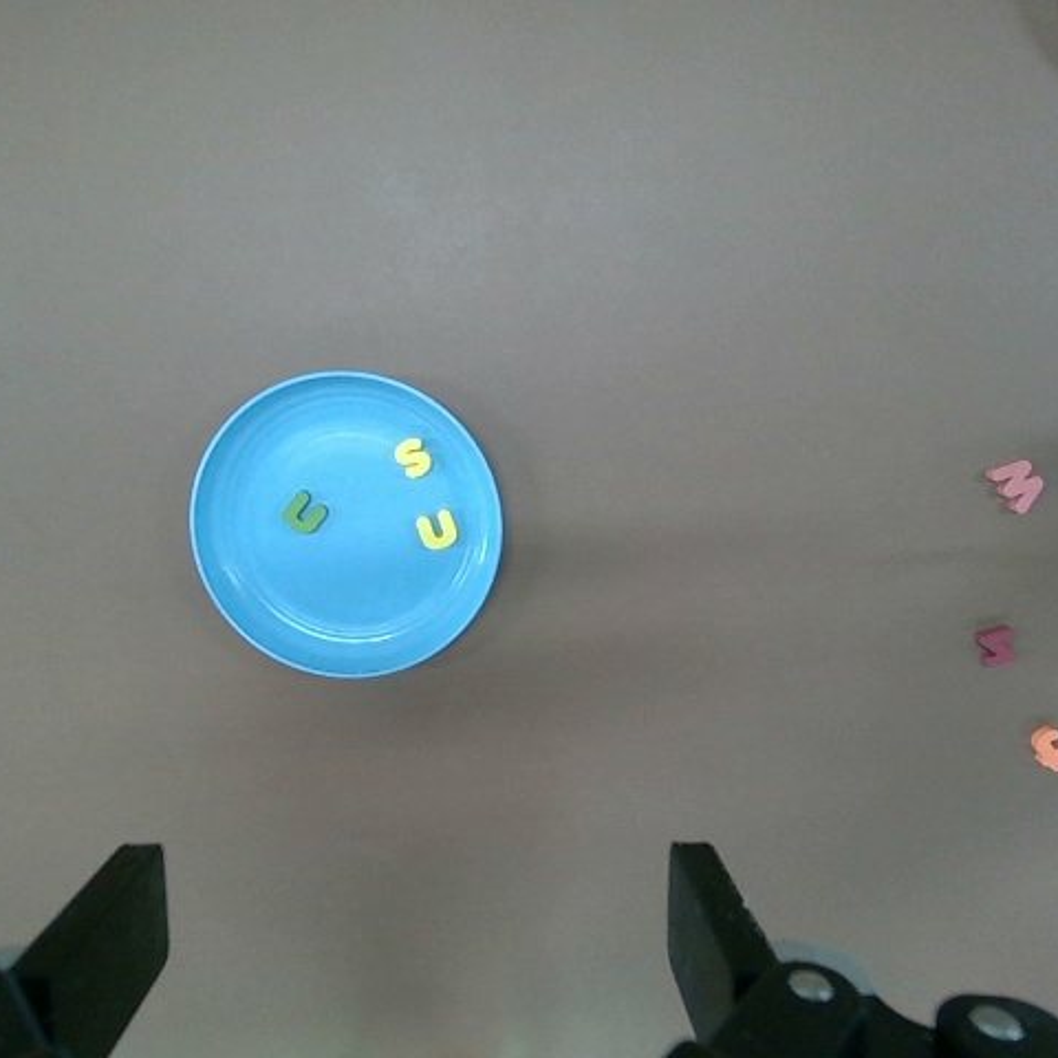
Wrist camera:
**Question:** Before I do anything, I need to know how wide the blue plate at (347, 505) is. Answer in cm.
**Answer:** 19.7 cm

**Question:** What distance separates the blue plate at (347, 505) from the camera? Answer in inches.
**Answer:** 21.9 in

